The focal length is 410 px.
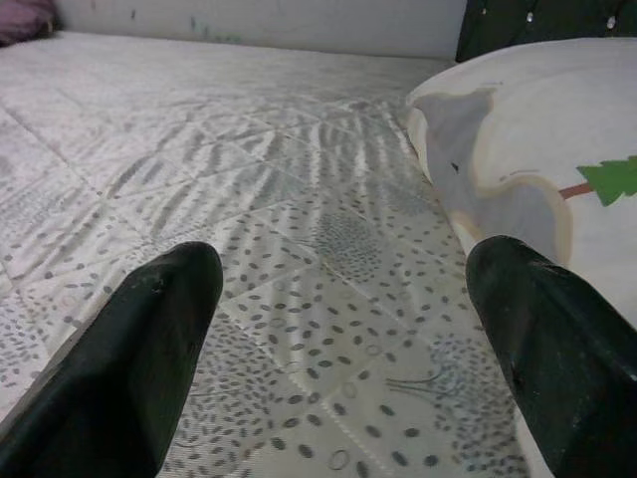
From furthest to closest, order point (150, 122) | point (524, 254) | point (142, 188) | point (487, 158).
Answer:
point (150, 122) > point (142, 188) > point (487, 158) > point (524, 254)

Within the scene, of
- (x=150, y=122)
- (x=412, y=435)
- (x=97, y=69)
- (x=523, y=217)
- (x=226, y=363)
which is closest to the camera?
(x=412, y=435)

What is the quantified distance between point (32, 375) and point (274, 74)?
883mm

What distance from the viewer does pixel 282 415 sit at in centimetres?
22.5

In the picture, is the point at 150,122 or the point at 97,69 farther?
the point at 97,69

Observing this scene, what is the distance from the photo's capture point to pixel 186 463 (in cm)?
19.9

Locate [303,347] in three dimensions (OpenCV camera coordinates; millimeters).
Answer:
(-12, 72, 268)

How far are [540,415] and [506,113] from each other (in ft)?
1.143

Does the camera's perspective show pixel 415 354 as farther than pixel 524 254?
Yes

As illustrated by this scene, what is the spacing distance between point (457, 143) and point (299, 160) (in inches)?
8.12

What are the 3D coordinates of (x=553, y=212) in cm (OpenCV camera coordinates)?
(14.7, -1.6, 25.5)

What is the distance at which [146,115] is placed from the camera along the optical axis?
2.126 feet

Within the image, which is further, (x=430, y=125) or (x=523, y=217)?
(x=430, y=125)

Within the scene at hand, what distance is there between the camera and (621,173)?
24.1 cm

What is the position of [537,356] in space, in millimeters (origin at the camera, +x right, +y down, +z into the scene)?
(40, 22, 74)

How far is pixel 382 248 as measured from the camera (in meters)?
0.386

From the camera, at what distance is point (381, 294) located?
1.072 ft

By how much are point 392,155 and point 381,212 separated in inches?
6.83

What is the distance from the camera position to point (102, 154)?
506mm

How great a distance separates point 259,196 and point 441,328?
238mm

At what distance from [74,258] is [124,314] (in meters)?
0.310

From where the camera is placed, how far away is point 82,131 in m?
0.570

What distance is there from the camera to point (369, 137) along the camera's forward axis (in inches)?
25.26
